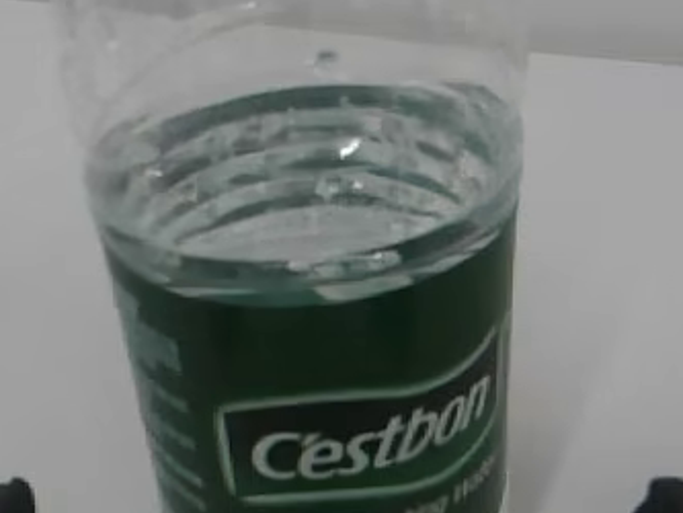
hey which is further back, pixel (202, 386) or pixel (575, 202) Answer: pixel (575, 202)
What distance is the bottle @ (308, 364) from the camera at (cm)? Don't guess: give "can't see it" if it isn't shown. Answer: 12.1 centimeters
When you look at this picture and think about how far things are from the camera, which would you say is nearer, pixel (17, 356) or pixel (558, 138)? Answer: pixel (17, 356)
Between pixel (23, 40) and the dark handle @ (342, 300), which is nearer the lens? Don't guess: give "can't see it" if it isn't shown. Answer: can't see it
